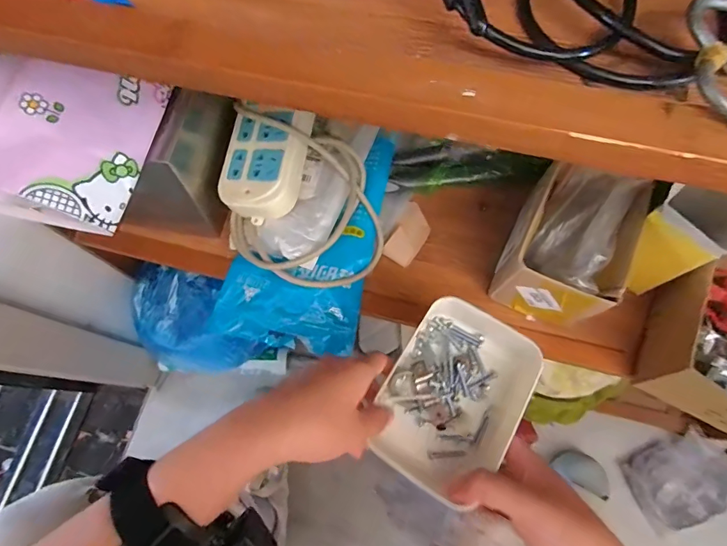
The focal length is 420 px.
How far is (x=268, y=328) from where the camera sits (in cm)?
41.5

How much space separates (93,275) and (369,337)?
0.361 metres

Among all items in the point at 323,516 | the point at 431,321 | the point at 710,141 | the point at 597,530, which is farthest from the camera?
the point at 323,516

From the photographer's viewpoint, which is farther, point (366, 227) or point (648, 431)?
point (648, 431)

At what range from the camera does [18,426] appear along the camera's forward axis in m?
0.715

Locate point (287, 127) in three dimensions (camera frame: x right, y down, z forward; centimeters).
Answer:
(-7.4, -14.0, 39.5)

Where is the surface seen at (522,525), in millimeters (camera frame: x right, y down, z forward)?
(97, 156, 263)

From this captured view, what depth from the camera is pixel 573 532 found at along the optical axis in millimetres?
254

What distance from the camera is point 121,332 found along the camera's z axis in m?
0.564

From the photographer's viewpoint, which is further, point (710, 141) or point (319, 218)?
point (319, 218)

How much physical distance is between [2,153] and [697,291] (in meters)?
0.543

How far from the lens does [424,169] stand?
46.9 centimetres

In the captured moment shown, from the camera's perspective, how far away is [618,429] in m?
0.692

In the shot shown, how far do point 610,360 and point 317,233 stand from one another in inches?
11.99

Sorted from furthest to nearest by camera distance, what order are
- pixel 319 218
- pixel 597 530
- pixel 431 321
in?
pixel 319 218
pixel 431 321
pixel 597 530

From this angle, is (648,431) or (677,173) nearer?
(677,173)

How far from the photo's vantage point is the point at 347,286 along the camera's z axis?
1.385 feet

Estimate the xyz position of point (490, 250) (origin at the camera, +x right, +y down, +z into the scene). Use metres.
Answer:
(0.134, -0.024, 0.456)

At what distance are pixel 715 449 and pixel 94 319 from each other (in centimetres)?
93.1

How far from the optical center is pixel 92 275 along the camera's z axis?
1.647ft

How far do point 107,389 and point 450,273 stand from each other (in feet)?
2.183

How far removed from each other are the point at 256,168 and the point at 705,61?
0.328 m

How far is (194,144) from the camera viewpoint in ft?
1.308
